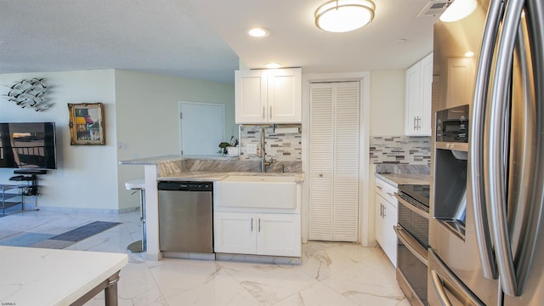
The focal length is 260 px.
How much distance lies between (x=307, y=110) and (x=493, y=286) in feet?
8.57

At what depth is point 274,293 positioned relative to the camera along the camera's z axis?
2172 millimetres

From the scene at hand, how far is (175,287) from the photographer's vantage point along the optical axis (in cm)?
227

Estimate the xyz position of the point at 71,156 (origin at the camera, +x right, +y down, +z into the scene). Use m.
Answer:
(-3.42, 0.07, 4.52)

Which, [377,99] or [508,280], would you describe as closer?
[508,280]

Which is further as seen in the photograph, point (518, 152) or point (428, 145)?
point (428, 145)

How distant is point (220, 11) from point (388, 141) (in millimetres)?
2329

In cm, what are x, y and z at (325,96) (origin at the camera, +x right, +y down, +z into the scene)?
(64, -68, 316)

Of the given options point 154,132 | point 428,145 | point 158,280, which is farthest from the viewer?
point 154,132

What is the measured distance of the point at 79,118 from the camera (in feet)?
14.4

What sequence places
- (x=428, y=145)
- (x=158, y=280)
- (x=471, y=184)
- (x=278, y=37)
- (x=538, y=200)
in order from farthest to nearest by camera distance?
(x=428, y=145)
(x=158, y=280)
(x=278, y=37)
(x=471, y=184)
(x=538, y=200)

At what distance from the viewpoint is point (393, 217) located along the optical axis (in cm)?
244

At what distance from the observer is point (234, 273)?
98.7 inches

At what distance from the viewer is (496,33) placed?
23.3 inches

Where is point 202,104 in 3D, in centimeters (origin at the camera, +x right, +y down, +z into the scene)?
(-138, -98, 528)

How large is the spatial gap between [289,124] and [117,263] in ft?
7.97

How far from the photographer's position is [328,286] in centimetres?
229

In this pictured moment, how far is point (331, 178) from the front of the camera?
10.5 ft

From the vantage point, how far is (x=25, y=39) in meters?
3.03

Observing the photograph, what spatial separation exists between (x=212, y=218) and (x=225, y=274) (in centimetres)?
55

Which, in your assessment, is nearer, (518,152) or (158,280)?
(518,152)

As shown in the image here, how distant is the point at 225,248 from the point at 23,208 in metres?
4.44

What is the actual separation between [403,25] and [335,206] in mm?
2086
